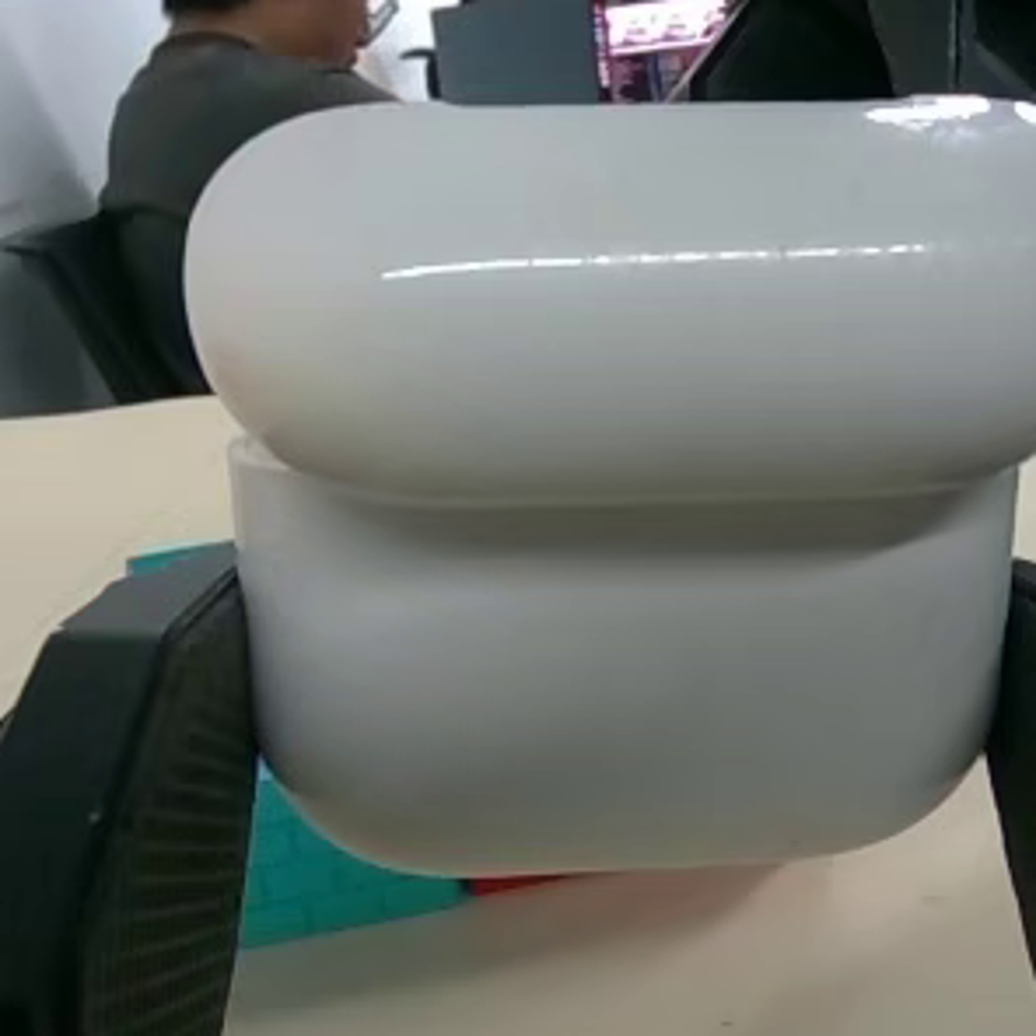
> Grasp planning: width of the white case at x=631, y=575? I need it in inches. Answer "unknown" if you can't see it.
The width across the white case at x=631, y=575 works out to 2.0 in.
